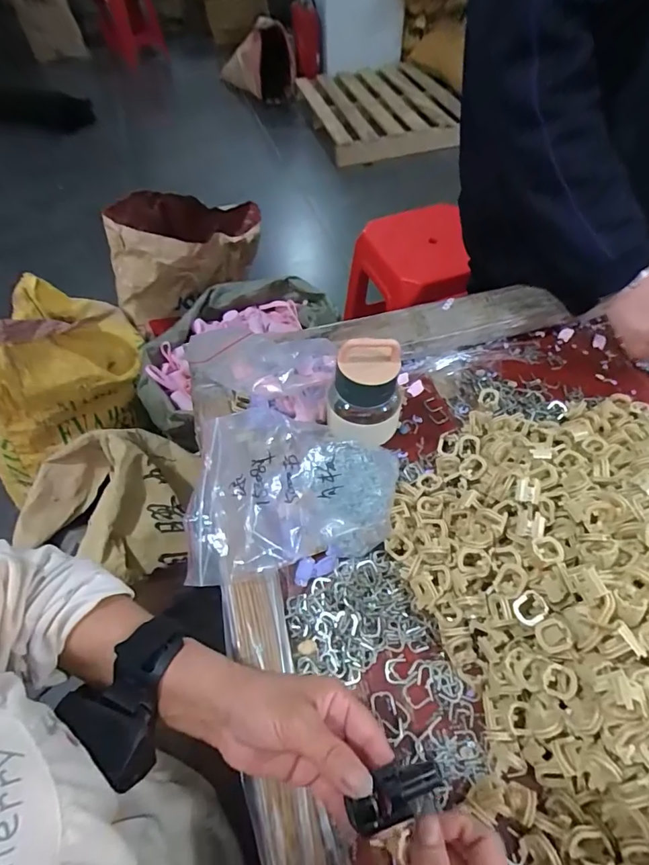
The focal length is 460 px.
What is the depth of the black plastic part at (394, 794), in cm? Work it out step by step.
Opposite edges: (346, 814), (441, 777)
True size ≈ 5.6 cm
Size in pixels = sqrt((441 - 346)^2 + (814 - 777)^2) = 102 px
Distance from the camera = focal length * true size / size in pixels = 460 * 5.6 / 102 = 25.3 cm
